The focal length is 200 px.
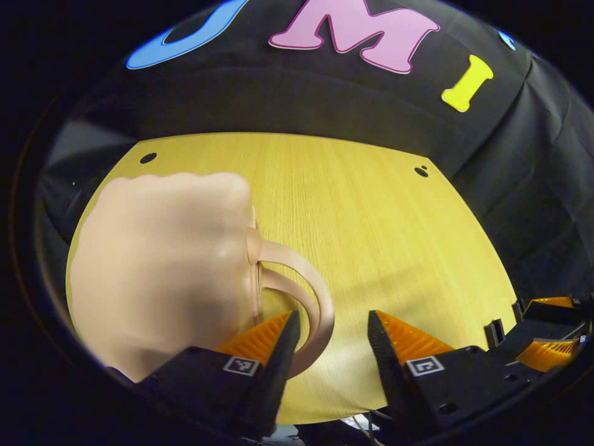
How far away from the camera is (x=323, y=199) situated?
392 mm

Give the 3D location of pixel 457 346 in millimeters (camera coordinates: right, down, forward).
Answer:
(285, 270, 207)

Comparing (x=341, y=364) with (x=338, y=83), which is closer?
(x=341, y=364)

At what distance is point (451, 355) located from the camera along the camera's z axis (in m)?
0.05

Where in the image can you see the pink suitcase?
(161, 272)

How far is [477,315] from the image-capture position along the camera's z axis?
249mm

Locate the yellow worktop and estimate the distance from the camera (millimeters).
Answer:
[371, 235], 351 millimeters

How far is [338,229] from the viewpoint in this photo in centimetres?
34.9

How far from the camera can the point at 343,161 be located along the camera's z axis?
1.602 feet

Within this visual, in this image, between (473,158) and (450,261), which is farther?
(473,158)

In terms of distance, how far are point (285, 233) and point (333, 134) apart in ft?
1.30

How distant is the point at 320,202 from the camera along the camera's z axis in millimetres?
386

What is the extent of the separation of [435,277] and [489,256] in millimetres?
285

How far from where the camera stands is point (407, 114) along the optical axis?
44.3 cm

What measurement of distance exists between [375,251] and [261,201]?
235mm

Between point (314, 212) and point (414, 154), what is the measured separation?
0.52 metres

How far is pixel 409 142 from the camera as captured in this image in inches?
21.28

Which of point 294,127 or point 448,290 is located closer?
point 448,290

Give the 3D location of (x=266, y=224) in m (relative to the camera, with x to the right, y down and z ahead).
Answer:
(-0.052, 0.003, 0.338)
